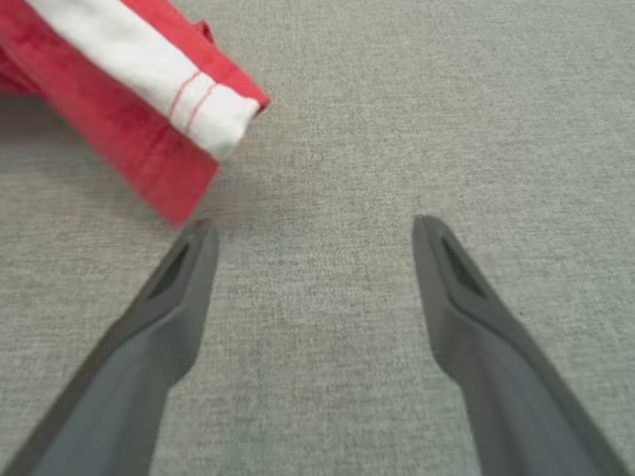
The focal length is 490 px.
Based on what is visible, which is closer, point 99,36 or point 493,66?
point 99,36

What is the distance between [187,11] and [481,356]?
0.744 feet

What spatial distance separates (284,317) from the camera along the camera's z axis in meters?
0.14

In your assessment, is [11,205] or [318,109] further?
[318,109]

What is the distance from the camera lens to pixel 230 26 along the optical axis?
9.04 inches

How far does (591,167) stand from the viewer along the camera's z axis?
17.7 cm

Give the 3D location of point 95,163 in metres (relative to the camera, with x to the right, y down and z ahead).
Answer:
(-0.080, -0.027, 0.173)

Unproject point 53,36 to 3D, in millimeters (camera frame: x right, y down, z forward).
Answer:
(-69, -53, 122)

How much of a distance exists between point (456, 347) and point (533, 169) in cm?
11.3

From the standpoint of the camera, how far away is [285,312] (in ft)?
0.47

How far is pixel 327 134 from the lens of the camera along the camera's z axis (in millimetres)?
184

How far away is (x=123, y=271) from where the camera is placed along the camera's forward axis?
0.15 m

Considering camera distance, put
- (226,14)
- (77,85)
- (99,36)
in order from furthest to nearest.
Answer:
(226,14)
(77,85)
(99,36)

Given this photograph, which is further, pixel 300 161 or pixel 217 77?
pixel 300 161

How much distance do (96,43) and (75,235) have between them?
7.0cm

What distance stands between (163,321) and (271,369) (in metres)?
0.06

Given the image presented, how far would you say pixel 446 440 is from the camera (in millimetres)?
126

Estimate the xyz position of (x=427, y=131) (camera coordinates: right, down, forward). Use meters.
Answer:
(0.042, -0.040, 0.186)

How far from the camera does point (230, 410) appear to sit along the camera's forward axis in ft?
0.42

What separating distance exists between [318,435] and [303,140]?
0.10m

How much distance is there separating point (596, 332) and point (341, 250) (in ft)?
0.24

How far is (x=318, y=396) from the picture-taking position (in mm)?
131

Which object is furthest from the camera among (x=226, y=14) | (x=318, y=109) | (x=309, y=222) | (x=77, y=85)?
(x=226, y=14)
